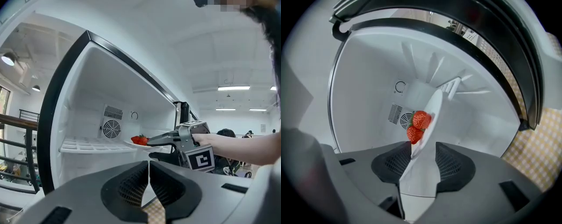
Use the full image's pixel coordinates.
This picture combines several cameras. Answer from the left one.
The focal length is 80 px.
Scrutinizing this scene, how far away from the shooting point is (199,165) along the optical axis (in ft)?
0.380

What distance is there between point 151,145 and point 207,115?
22.239 feet

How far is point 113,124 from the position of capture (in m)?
0.354

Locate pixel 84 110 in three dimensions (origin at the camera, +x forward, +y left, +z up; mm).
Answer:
(280, 211, 8)

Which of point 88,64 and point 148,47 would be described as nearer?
point 88,64

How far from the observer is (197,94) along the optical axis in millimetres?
3928

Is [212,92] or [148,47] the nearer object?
[148,47]

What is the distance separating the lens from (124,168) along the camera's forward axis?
79 mm

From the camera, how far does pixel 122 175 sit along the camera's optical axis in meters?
0.064

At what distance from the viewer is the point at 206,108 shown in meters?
4.710

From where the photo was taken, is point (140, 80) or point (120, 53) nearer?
point (120, 53)

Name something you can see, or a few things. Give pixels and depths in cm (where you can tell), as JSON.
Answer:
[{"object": "white wire shelf", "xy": [88, 146]}, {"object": "round fan grille", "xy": [111, 128], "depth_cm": 34.5}]

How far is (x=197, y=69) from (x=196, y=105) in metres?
2.451

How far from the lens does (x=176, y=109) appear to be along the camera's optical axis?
35.7 centimetres

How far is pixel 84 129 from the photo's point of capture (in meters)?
0.273

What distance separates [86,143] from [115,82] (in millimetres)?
187

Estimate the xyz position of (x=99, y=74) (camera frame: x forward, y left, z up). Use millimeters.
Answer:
(194, 107, 98)

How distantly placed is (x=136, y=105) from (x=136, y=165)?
12.88 inches
